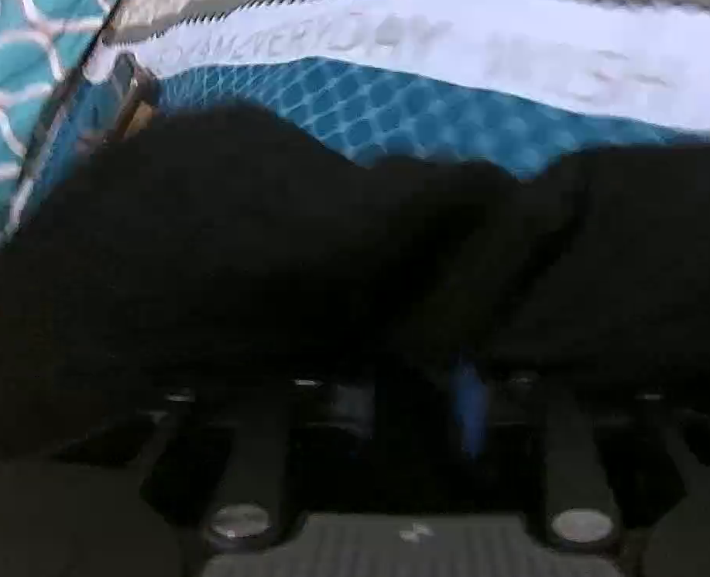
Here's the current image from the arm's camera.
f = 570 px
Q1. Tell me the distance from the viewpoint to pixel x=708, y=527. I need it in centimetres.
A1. 5.1 cm

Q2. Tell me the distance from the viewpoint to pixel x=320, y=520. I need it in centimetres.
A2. 6.1 cm

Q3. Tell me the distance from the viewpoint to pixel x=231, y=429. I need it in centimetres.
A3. 8.2 cm

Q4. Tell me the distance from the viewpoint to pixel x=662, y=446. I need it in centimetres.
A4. 6.9 cm

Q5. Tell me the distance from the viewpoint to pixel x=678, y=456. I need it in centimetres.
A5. 6.5 cm

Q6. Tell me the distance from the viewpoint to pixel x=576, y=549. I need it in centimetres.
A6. 5.4 cm

